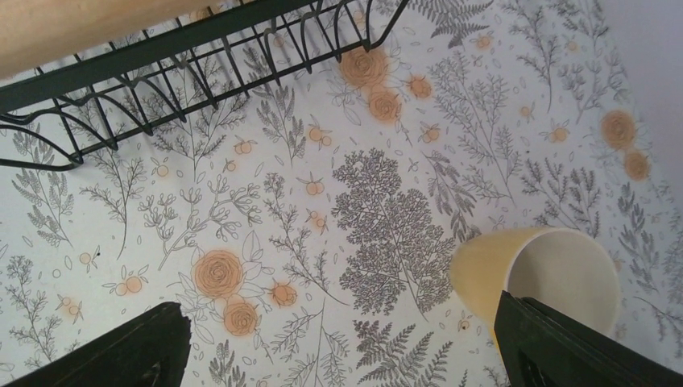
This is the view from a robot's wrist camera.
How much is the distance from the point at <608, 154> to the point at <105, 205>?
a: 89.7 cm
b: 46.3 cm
b
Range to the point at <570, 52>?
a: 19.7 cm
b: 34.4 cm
b
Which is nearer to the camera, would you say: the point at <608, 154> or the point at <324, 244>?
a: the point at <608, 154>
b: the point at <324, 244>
b
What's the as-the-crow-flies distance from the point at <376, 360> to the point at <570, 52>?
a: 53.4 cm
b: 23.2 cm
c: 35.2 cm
c
